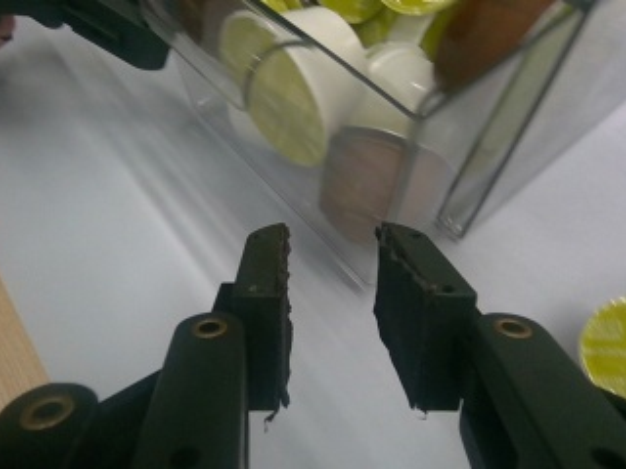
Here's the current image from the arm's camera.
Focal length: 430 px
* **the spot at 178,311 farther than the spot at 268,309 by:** 4.1 inches
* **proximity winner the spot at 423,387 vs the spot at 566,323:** The spot at 423,387
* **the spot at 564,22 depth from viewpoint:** 4.0 inches
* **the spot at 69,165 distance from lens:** 8.6 inches
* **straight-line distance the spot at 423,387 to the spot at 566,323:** 5.0 inches
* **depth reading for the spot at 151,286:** 7.2 inches
